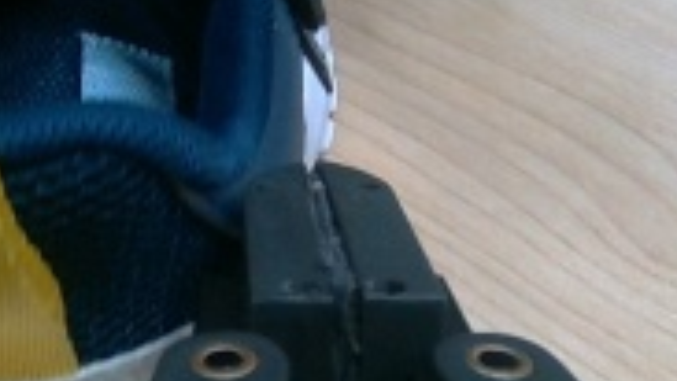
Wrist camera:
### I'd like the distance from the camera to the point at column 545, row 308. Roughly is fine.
19 cm.

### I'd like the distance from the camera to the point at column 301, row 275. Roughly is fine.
8 cm.

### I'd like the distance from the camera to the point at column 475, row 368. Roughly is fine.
7 cm.

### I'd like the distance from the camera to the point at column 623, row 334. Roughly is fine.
18 cm.

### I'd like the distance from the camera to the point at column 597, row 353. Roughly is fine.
18 cm.

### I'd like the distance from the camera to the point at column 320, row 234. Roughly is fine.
9 cm.

